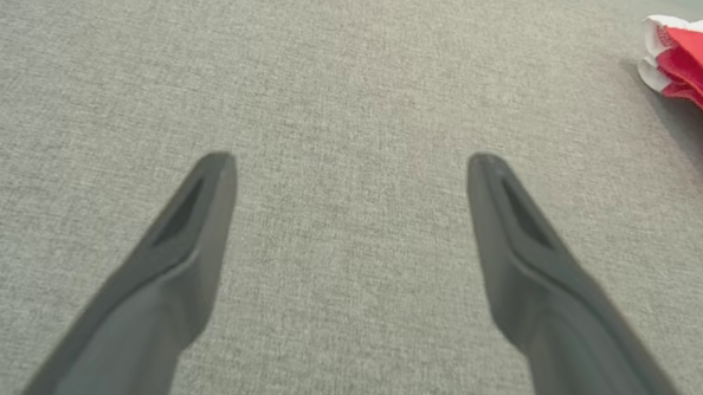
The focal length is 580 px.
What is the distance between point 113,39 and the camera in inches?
9.55

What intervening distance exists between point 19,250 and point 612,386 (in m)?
0.171

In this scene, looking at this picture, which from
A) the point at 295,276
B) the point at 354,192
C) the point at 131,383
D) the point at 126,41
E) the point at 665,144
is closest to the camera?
the point at 131,383

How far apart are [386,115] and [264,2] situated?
9.6 cm

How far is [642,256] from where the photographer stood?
23.4cm

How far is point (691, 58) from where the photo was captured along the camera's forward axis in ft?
0.956

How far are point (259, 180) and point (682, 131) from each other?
8.80 inches

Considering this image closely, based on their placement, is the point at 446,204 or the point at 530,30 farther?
the point at 530,30

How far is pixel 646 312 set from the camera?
0.712ft

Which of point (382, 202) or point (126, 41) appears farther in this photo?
point (126, 41)

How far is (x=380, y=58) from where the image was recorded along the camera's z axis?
0.279m

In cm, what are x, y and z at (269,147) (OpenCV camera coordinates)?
(-3.1, -2.0, 22.4)

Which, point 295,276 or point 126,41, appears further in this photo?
point 126,41

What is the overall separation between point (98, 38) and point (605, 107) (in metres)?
0.248

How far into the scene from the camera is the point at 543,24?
351mm

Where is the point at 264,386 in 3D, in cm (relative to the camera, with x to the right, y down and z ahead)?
(-2.5, 5.4, 17.2)

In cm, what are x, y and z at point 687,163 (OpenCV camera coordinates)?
(16.3, -1.7, 28.1)

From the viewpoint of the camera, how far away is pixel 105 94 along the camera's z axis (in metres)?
0.222

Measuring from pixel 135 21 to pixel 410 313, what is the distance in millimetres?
178

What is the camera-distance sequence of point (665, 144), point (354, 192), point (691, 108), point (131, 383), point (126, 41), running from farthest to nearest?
point (691, 108), point (665, 144), point (126, 41), point (354, 192), point (131, 383)

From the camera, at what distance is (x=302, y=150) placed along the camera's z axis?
0.227m

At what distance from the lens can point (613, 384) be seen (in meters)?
0.067

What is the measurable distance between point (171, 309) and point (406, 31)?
9.96 inches
